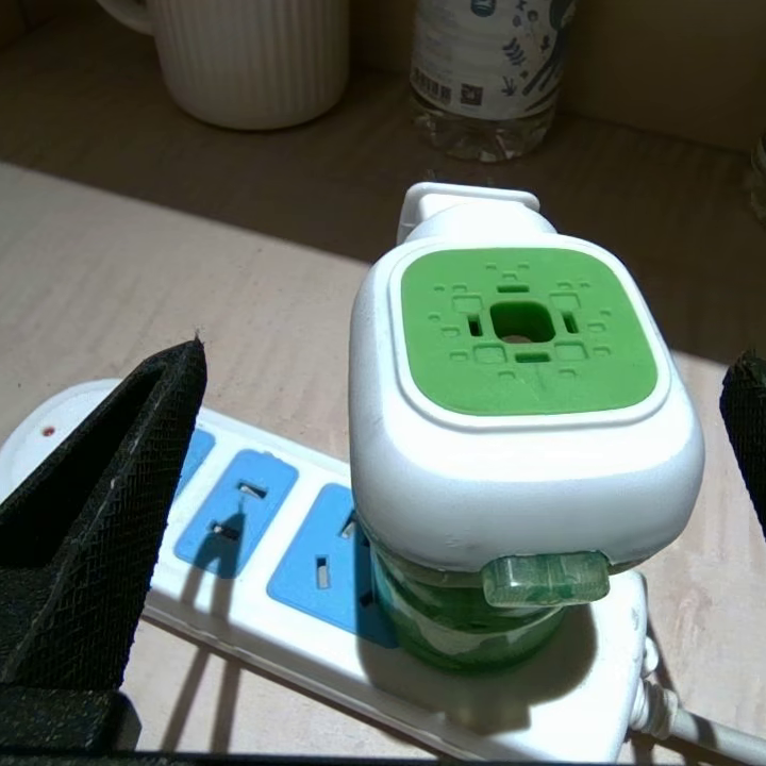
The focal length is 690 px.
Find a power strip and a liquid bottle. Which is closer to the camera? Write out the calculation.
Power strip: pixel (260, 592), depth ≈ 15.7 cm
Liquid bottle: pixel (490, 44), depth ≈ 27.3 cm
Comparison: 15.7 < 27.3
Closer: power strip
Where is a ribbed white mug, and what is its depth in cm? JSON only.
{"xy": [250, 51], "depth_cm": 29.7}
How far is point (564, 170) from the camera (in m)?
0.321
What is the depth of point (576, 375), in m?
0.093
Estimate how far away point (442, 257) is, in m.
0.106
